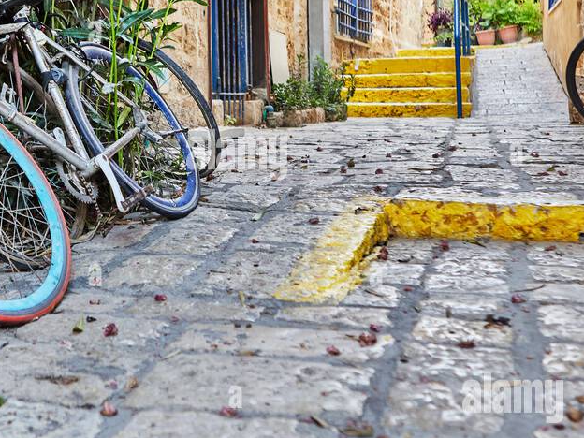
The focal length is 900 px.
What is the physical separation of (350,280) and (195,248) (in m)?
0.64

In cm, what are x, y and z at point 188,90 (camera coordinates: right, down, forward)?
(-46, -57, 394)

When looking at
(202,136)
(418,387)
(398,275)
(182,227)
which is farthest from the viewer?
(202,136)

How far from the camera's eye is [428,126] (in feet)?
25.0

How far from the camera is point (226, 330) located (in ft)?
7.46

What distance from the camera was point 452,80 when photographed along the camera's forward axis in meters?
10.5

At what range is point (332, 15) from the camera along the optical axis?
9638 mm

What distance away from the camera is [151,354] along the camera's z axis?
82.9 inches

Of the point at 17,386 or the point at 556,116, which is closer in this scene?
the point at 17,386

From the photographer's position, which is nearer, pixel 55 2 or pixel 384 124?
pixel 55 2

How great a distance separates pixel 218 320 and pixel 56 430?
74 cm

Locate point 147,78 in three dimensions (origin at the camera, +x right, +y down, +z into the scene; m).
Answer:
(-0.59, -0.57, 3.63)

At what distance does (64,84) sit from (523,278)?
1.65 m

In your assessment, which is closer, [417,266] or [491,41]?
[417,266]

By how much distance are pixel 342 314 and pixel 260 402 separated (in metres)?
0.64

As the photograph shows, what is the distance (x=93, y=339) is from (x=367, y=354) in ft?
2.20

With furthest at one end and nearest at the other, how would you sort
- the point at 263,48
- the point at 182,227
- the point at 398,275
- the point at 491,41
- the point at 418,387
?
the point at 491,41 → the point at 263,48 → the point at 182,227 → the point at 398,275 → the point at 418,387

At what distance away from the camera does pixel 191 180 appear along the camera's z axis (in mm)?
3699

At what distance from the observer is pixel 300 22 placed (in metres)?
9.05

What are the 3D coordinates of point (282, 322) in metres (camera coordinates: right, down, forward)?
(-0.03, 0.27, 2.33)

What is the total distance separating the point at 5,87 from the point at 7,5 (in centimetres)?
27

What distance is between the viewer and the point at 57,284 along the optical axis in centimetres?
243

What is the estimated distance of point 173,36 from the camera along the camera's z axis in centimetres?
553
